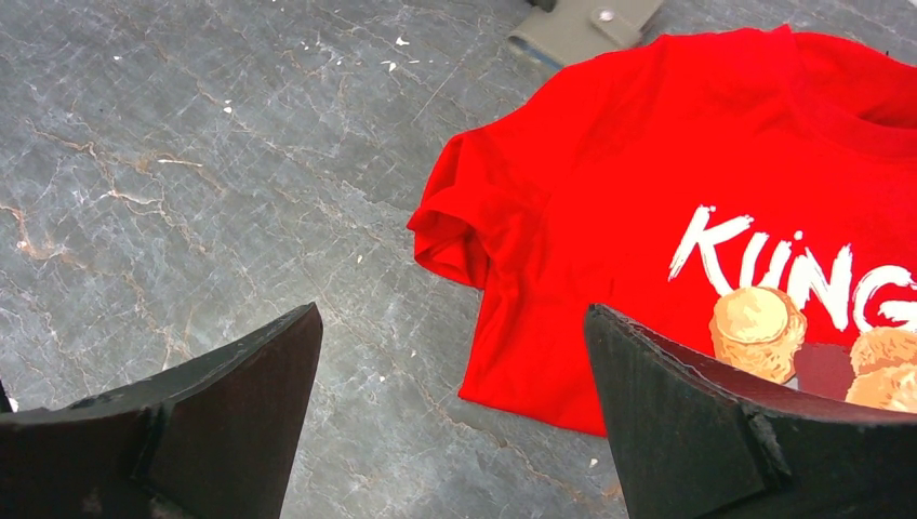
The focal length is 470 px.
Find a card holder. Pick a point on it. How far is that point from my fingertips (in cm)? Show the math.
Where the fingertips would meet: at (451, 313), depth ~ 15.0 cm
Card holder: at (584, 27), depth ~ 37.1 cm
Forward = object depth - fingertip depth = 37.1 - 15.0 = 22.1 cm
Right of the fingertips ~ 10.4 cm
Down from the fingertips ~ -20.3 cm
Distance = sqrt(forward**2 + right**2 + down**2) = sqrt(22.1**2 + 10.4**2 + (-20.3)**2) = 31.8 cm
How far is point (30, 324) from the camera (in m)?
0.301
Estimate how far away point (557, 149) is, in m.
0.315
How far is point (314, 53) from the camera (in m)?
0.368
